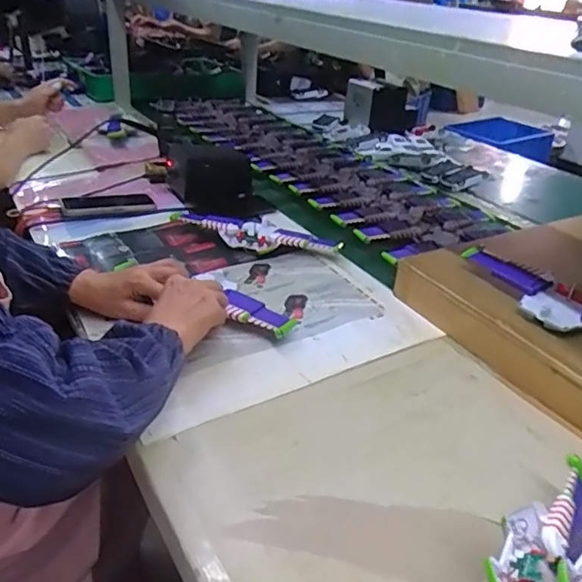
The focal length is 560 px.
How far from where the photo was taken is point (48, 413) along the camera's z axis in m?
0.38

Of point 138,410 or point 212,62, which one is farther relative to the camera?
point 212,62

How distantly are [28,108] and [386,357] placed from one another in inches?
41.96

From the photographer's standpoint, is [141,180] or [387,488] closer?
[387,488]

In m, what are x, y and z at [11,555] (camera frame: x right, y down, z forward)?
(-0.285, 0.270, 0.570)

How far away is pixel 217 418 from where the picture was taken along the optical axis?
0.60m

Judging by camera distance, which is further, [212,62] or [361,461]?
[212,62]

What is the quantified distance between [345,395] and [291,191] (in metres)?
0.64

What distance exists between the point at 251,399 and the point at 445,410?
0.22m

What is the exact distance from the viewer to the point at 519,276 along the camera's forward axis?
29.21 inches

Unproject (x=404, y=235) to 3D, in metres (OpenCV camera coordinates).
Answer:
(0.201, -0.098, 0.987)

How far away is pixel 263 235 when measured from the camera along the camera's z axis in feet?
3.11

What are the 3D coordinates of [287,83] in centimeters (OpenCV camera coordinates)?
(-1.5, -82.6, 223.6)

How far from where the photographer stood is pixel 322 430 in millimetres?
589

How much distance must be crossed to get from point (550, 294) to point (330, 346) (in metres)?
0.29

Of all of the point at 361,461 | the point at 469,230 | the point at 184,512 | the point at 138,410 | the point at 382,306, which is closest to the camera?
the point at 138,410

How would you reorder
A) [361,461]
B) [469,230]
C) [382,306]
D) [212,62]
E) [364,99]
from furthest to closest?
1. [212,62]
2. [364,99]
3. [469,230]
4. [382,306]
5. [361,461]

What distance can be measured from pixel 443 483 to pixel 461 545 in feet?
0.18

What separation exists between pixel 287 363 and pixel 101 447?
12.18 inches

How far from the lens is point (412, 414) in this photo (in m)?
0.62

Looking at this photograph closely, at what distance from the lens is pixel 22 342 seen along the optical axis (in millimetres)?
391

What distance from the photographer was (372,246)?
1004mm

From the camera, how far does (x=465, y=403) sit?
25.05 inches
